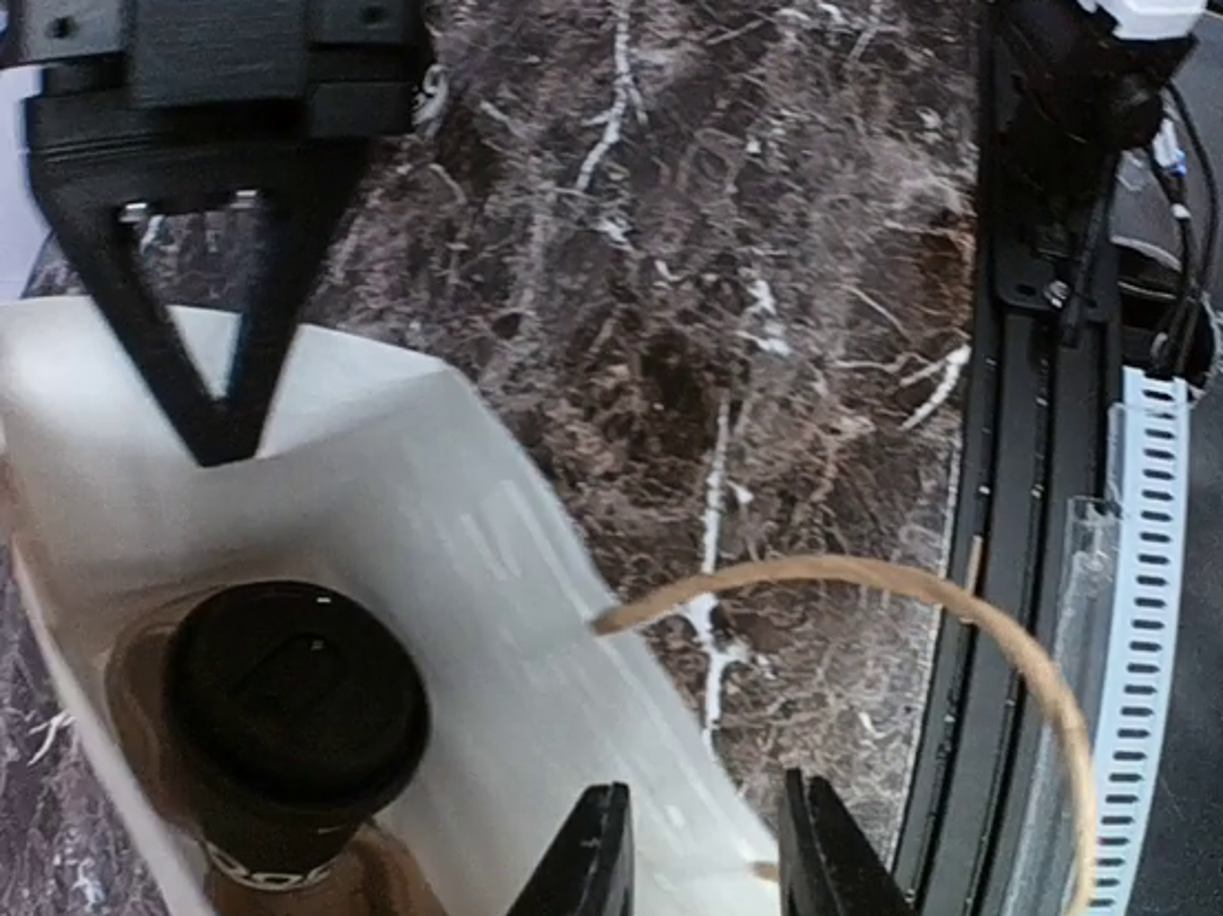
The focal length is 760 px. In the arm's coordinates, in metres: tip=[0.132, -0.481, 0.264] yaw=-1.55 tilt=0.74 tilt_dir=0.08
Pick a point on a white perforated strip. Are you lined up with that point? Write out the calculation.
White perforated strip: pixel (1151, 543)
Where the gripper would land if lowered vertically: (735, 703)
Offset right in the picture ≈ 0.211 m
Offset up in the picture ≈ 0.062 m
Picture right, in the arm's axes = (cos(yaw), sin(yaw)) = (cos(-1.55), sin(-1.55)) = (0.021, -1.000)
Picture up, in the arm's axes = (-sin(yaw), cos(yaw)) = (1.000, 0.021)
Move = offset right × picture right + offset up × picture up = 0.211 × (0.021, -1.000) + 0.062 × (1.000, 0.021) = (0.066, -0.210) m
Target = tip + move = (0.132, -0.481) + (0.066, -0.210) = (0.198, -0.691) m
Length of the move = √(0.066² + (-0.210)²) = 0.220 m
Lined up (within 0.02 m)? 0.220 ≥ 0.02, so no
